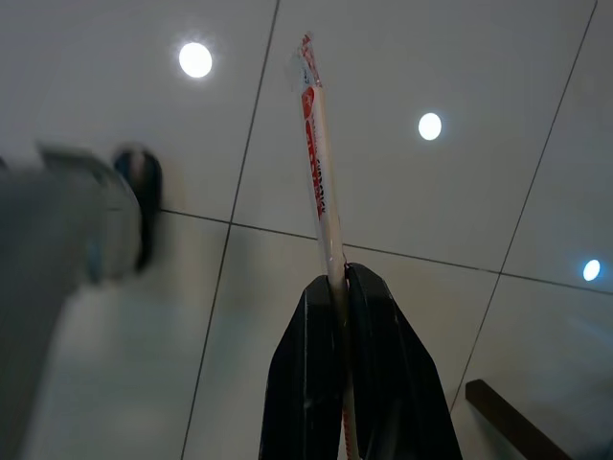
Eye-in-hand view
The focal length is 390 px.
- How far off is the surface at x=480, y=442 from whoever took this picture? Give it in cm.
= 88.4
- Depth to the surface at x=186, y=236, please. Give it in cm.
= 64.7
- Taking depth into account, what's the distance between the surface at x=186, y=236 and the surface at x=324, y=315? Give it in cm.
= 60.1
- Report the depth value at the surface at x=525, y=258. Give it in cm.
= 84.7
- Give me the direct distance from the surface at x=480, y=442 to the surface at x=534, y=271. Give it in cm.
= 40.9
- I'd like the distance from the camera to the surface at x=293, y=239. Give it in cm.
= 69.1
- Give me the depth of the surface at x=262, y=191. Give it in cm.
= 66.8
